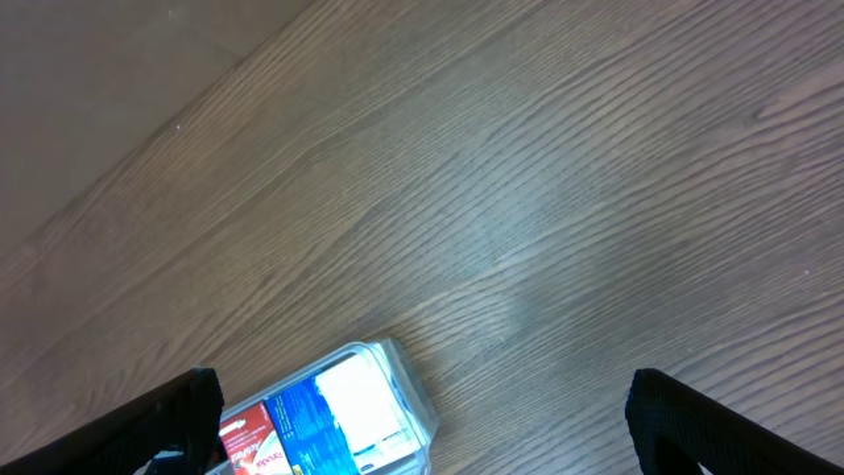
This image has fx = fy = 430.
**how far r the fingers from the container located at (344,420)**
Roughly 37.9 centimetres.

